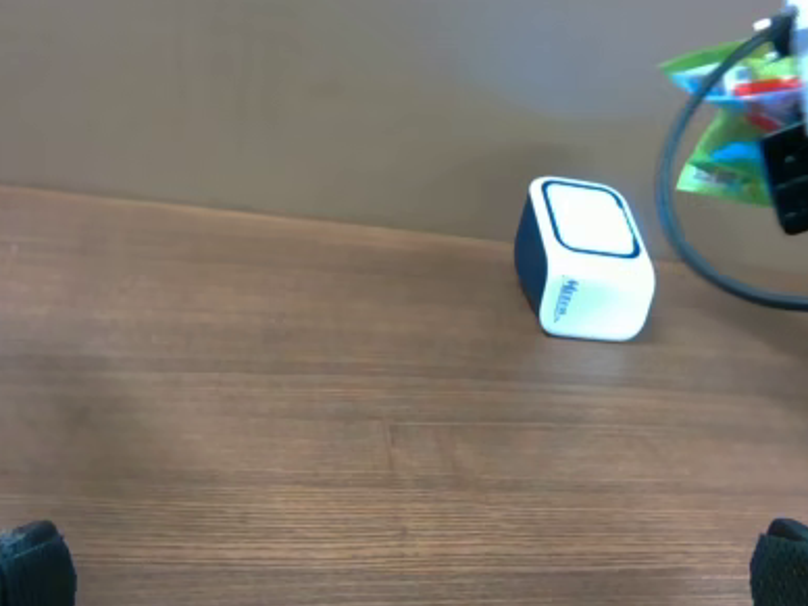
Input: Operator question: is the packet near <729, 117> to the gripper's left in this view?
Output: no
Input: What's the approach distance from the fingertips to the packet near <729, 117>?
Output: 341 mm
